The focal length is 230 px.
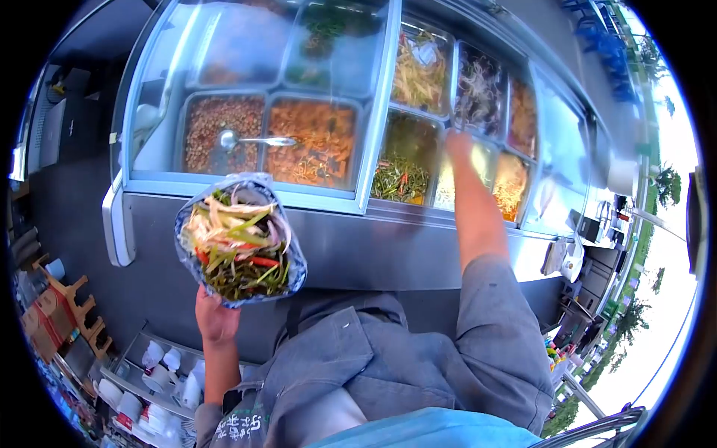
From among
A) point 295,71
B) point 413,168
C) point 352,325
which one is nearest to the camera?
point 352,325

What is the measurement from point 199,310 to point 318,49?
0.77 meters

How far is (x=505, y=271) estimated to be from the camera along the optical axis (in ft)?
0.87

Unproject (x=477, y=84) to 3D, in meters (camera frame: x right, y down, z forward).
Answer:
(0.473, -0.544, 0.681)

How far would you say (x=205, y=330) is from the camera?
29.9cm

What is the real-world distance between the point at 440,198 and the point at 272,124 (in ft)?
2.08

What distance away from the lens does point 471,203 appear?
397 mm

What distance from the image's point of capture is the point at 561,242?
758 millimetres

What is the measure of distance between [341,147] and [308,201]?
0.27m

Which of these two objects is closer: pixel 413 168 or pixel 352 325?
pixel 352 325

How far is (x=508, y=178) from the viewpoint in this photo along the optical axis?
825 mm

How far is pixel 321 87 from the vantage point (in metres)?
0.58

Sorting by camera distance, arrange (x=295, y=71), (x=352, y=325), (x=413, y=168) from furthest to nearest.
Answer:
(x=413, y=168), (x=295, y=71), (x=352, y=325)

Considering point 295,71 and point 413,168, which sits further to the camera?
point 413,168

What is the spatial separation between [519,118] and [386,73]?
785 millimetres

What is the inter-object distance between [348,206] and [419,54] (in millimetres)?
651

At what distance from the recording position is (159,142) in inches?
19.24

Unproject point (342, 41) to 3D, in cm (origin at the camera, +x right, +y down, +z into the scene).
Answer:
(-4.2, -60.0, 57.8)

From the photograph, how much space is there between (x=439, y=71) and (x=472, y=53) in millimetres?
200

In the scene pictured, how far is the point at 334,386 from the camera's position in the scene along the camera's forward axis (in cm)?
20.2

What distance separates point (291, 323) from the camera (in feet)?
1.53

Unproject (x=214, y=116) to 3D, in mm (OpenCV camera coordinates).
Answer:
(-433, -330, 551)
